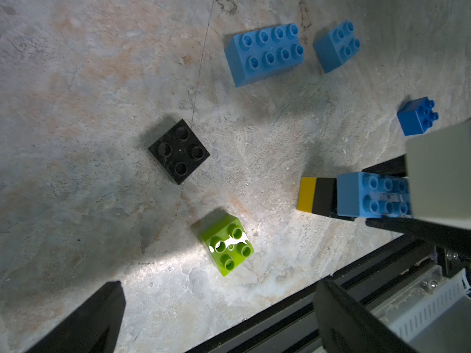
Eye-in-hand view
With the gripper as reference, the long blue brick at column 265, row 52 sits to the right.
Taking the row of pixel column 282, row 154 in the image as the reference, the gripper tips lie below it.
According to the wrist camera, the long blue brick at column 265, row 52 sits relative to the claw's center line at 97 millimetres up.
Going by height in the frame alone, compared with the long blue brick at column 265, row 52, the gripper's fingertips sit lower.
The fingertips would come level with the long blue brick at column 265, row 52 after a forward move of 128 millimetres.
